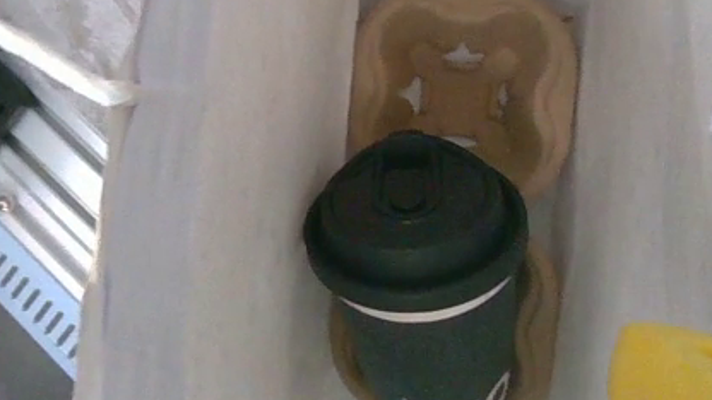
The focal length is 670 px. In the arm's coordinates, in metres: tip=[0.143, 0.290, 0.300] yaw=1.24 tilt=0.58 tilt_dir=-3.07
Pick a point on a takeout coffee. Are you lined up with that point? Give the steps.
Takeout coffee: at (425, 286)
Going straight down, the gripper lands at: (393, 241)
Error right in the picture ~ 0.011 m
Error up in the picture ~ -0.016 m
Picture right, in the arm's axes = (cos(yaw), sin(yaw)) = (cos(1.24), sin(1.24)) = (0.325, 0.946)
Picture up, in the arm's axes = (-sin(yaw), cos(yaw)) = (-0.946, 0.325)
Move = error right * picture right + error up * picture up = 0.011 * (0.325, 0.946) + (-0.016) * (-0.946, 0.325) = (0.019, 0.005) m
Target = tip + move = (0.143, 0.290) + (0.019, 0.005) = (0.162, 0.295) m
Length of the move = sqrt(0.019**2 + 0.005**2) = 0.01965 m
Lined up (within 0.02 m)? 0.01965 < 0.02, so yes
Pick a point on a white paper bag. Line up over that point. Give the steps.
White paper bag: at (245, 125)
Going straight down, the gripper lands at: (393, 241)
Error right in the picture ~ -0.035 m
Error up in the picture ~ 0.040 m
Picture right, in the arm's axes = (cos(yaw), sin(yaw)) = (cos(1.24), sin(1.24)) = (0.325, 0.946)
Picture up, in the arm's axes = (-sin(yaw), cos(yaw)) = (-0.946, 0.325)
Move = error right * picture right + error up * picture up = -0.035 * (0.325, 0.946) + 0.040 * (-0.946, 0.325) = (-0.049, -0.020) m
Target = tip + move = (0.143, 0.290) + (-0.049, -0.020) = (0.094, 0.270) m
Length of the move = sqrt((-0.049)**2 + (-0.020)**2) = 0.053 m
Lined up before the move (within 0.02 m)? 0.053 >= 0.02, so no
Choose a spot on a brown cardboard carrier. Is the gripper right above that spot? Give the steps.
Brown cardboard carrier: at (468, 74)
Going straight down, the gripper lands at: (393, 241)
Error right in the picture ~ 0.030 m
Error up in the picture ~ 0.075 m
Picture right, in the arm's axes = (cos(yaw), sin(yaw)) = (cos(1.24), sin(1.24)) = (0.325, 0.946)
Picture up, in the arm's axes = (-sin(yaw), cos(yaw)) = (-0.946, 0.325)
Move = error right * picture right + error up * picture up = 0.030 * (0.325, 0.946) + 0.075 * (-0.946, 0.325) = (-0.061, 0.053) m
Target = tip + move = (0.143, 0.290) + (-0.061, 0.053) = (0.082, 0.343) m
Length of the move = sqrt((-0.061)**2 + 0.053**2) = 0.081 m
Lined up (within 0.02 m)? 0.081 >= 0.02, so no
